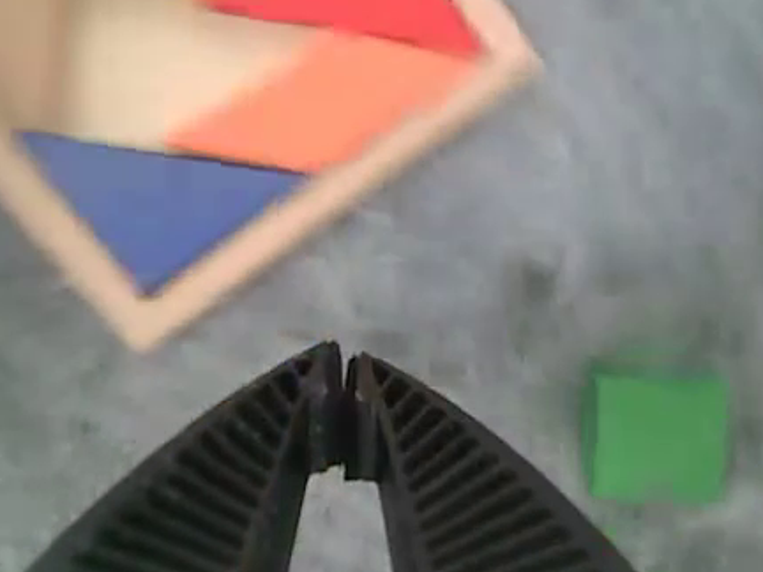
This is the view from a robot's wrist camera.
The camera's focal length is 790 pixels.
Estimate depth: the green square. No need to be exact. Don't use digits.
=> Two hundred fifteen millimetres.
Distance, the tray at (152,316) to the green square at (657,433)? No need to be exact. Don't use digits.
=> One hundred thirty-six millimetres.
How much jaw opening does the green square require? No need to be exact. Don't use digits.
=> Forty millimetres.
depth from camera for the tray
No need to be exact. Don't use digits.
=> One hundred ninety-eight millimetres.
